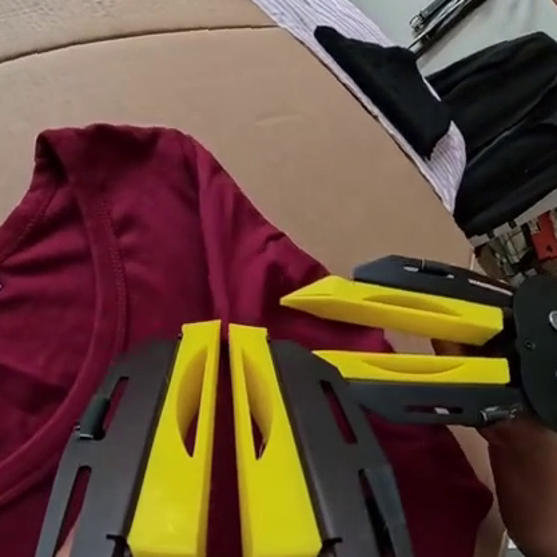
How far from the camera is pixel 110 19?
41.8 cm

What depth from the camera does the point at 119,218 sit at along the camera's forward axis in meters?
0.288

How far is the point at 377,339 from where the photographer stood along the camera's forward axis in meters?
0.388

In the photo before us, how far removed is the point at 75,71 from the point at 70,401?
34.8cm

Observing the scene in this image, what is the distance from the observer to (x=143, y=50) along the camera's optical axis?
0.424 m

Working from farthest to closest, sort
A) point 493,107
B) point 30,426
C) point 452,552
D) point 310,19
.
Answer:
point 493,107, point 310,19, point 452,552, point 30,426

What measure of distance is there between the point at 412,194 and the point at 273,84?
0.322 metres

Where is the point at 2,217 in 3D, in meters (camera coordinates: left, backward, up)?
(0.204, -0.232, 0.053)

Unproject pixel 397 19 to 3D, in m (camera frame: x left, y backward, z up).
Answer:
(-0.773, -1.991, 1.580)

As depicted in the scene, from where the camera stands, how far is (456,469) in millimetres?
434

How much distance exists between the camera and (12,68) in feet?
0.962

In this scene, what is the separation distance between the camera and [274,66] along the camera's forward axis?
609mm

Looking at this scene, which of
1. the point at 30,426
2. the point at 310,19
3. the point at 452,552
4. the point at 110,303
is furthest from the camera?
the point at 310,19

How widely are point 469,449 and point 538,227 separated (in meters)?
2.575

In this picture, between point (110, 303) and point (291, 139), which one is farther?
point (291, 139)

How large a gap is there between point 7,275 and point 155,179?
6.39 inches

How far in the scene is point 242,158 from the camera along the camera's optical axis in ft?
1.420

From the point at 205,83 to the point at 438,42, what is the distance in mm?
2147

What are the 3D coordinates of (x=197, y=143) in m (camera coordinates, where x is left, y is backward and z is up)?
(0.078, -0.365, 0.138)

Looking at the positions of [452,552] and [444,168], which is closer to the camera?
[452,552]

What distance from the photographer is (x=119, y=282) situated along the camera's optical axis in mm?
262

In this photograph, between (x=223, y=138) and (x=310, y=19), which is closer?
(x=223, y=138)

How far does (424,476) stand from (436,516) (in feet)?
0.194
